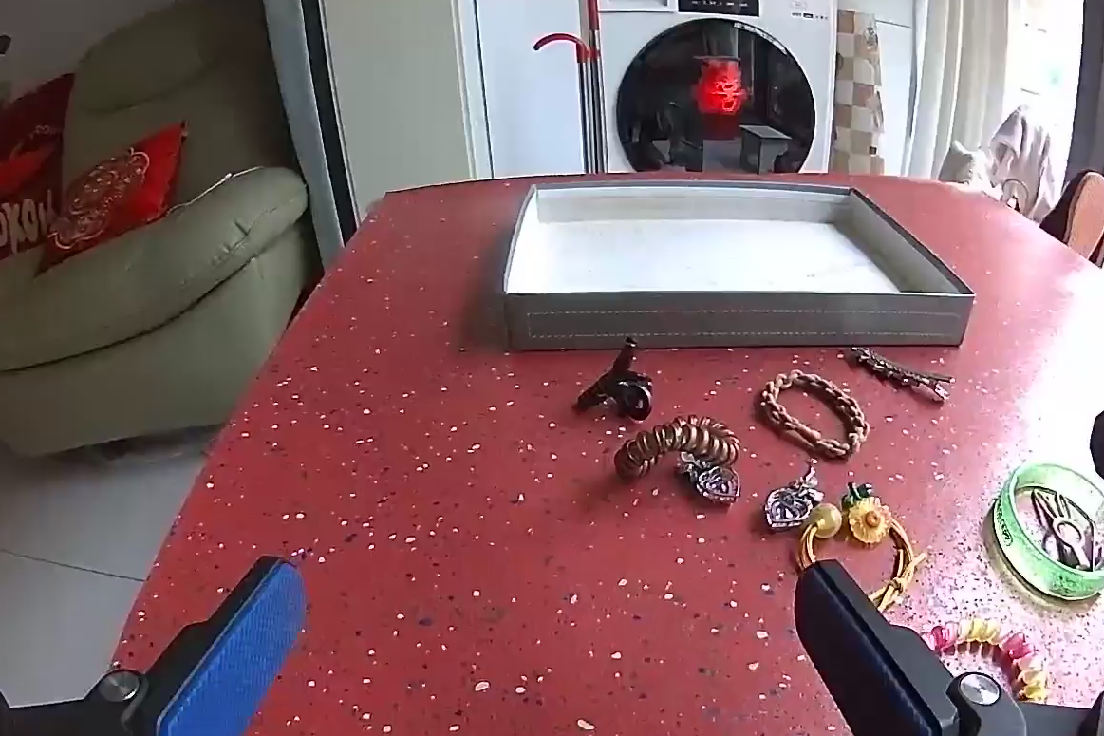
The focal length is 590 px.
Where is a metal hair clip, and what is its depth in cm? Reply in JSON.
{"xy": [626, 388], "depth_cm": 27.2}
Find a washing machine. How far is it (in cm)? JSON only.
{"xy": [717, 54], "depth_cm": 115.4}
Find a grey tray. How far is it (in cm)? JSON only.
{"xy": [695, 264], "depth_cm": 40.1}
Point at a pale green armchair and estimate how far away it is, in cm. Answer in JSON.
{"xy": [147, 332], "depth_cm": 88.3}
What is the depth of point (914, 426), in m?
0.254
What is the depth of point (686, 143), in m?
1.293
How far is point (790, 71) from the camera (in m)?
1.162
